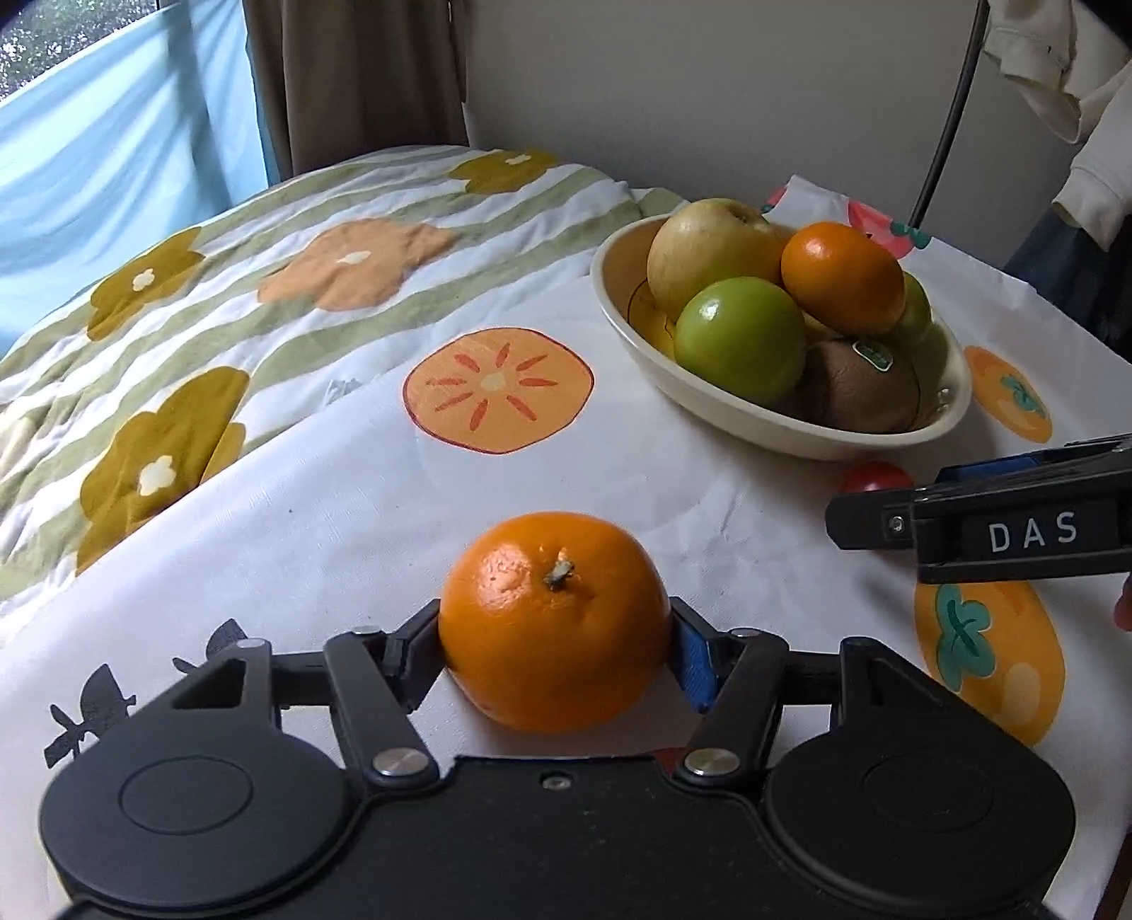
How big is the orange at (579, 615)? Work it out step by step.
Physical span ≈ 5.4 cm
Opposite edges: (445, 652), (665, 592)
Span in the image = √((665 - 445)² + (652 - 592)²) = 228 px
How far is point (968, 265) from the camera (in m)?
0.275
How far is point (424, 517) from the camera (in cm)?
19.0
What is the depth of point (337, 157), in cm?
106.1
